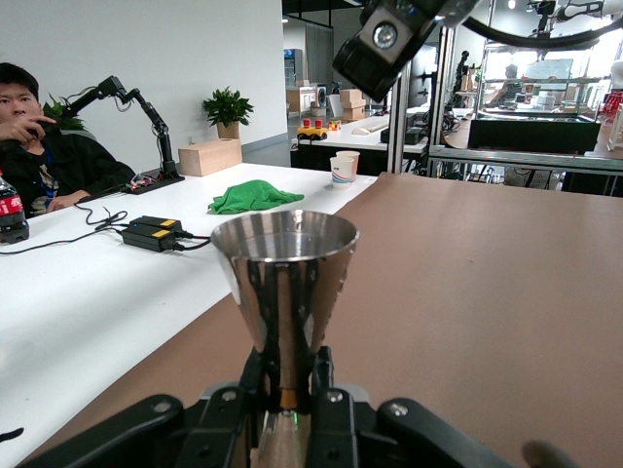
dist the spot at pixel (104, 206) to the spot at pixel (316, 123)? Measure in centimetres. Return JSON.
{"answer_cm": 127.0}
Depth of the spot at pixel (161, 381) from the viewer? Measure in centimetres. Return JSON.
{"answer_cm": 41.1}
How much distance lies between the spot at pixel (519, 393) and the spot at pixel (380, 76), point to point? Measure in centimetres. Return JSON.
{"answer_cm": 34.6}
